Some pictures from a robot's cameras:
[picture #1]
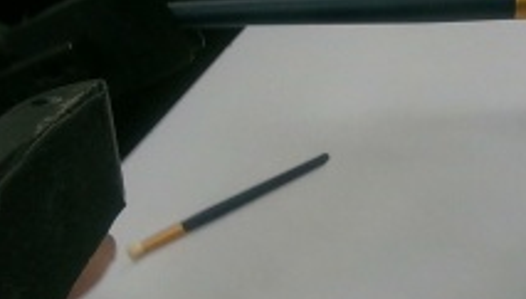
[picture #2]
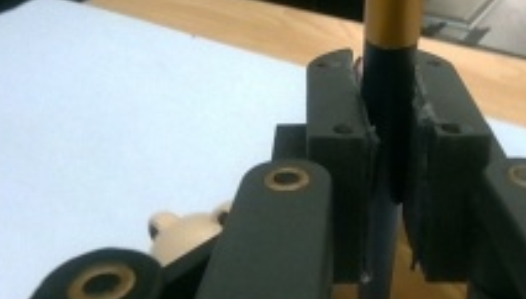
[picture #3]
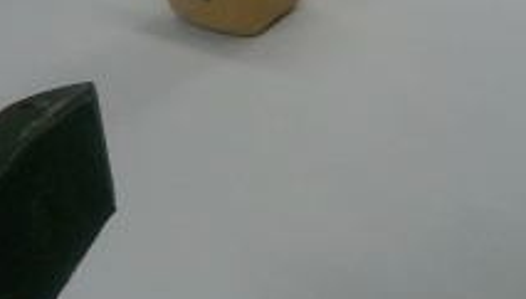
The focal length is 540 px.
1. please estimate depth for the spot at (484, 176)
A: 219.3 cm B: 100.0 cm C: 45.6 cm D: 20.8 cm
D: 20.8 cm
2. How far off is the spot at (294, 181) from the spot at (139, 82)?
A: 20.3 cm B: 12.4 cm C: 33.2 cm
B: 12.4 cm
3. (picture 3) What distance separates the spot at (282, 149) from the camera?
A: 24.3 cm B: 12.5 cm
A: 24.3 cm
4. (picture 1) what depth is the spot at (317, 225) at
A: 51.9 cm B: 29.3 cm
B: 29.3 cm
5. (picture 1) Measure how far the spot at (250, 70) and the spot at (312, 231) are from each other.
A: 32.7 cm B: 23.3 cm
B: 23.3 cm
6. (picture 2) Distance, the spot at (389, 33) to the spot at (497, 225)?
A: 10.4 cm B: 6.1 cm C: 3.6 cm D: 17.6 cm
C: 3.6 cm
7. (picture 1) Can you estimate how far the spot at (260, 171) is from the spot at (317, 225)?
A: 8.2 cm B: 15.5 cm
A: 8.2 cm
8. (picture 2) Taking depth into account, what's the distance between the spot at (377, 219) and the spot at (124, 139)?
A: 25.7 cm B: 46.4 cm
A: 25.7 cm
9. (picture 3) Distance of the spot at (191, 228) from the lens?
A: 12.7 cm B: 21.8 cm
B: 21.8 cm
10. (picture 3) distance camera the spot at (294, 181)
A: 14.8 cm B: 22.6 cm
B: 22.6 cm
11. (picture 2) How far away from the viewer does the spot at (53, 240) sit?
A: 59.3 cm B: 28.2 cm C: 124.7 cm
B: 28.2 cm
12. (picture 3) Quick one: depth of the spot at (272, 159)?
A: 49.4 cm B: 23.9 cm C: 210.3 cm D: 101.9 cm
B: 23.9 cm
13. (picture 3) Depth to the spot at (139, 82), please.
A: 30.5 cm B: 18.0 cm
A: 30.5 cm
